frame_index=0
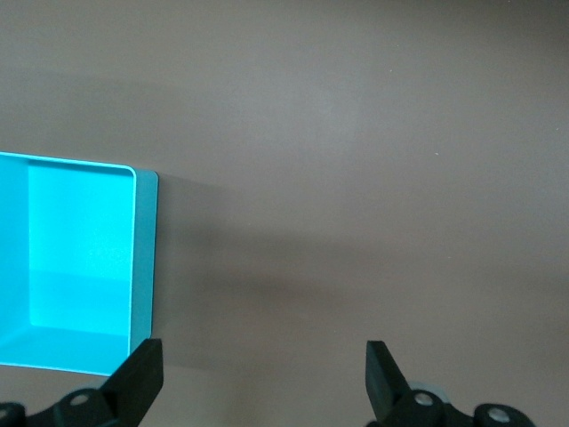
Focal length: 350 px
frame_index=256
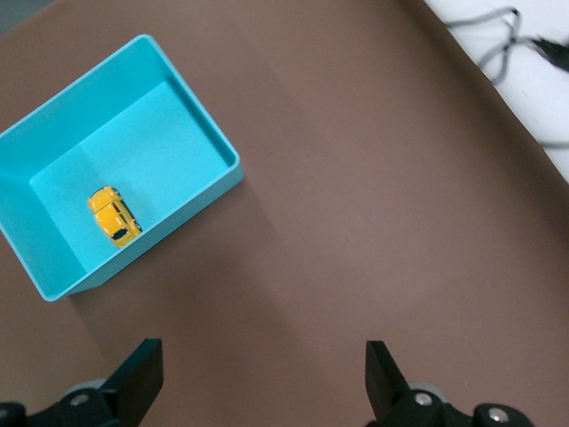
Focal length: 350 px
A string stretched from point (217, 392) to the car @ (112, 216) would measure thirty-one centimetres.
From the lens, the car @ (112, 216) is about fifty-three centimetres away.
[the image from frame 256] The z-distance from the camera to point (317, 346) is fifty-two centimetres.
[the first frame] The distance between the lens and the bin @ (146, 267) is fifty-six centimetres.
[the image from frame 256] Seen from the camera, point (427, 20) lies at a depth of fifty-seven centimetres.
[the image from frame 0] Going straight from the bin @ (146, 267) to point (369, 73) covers forty-seven centimetres.
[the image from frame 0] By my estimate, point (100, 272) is sixty centimetres from the camera.
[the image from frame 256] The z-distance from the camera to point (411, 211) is fifty-four centimetres.
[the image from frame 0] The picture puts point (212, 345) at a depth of sixty-two centimetres.
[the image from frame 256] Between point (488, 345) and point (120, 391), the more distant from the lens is point (488, 345).
